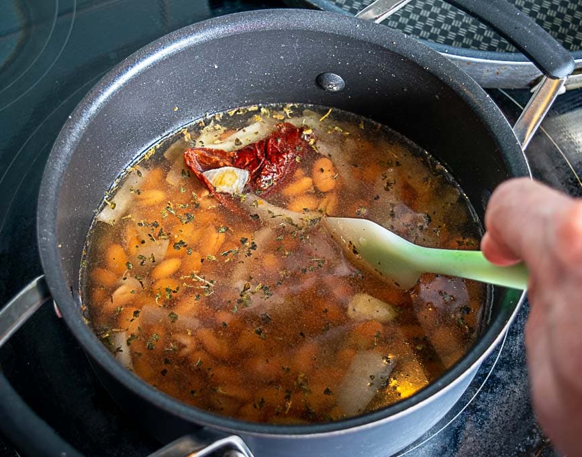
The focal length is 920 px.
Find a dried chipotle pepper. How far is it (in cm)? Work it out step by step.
Location: (255, 158)
Opposite edges: (190, 169), (313, 149)
Span in pixels = √((313 - 190)² + (169 - 149)²) = 125 px
Real span ≈ 6.3 cm
Depth = focal length · real span / span in pixels = 920 · 6.3 / 125 = 46.4 cm
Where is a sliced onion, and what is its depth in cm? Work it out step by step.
Location: (363, 381)
Opposite edges: (344, 412), (380, 354)
Span in pixels = √((380 - 344)² + (412 - 354)²) = 68 px
Real span ≈ 3.1 cm
Depth = focal length · real span / span in pixels = 920 · 3.1 / 68 = 41.9 cm
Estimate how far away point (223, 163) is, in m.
0.470
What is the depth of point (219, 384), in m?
0.412
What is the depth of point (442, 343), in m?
0.428
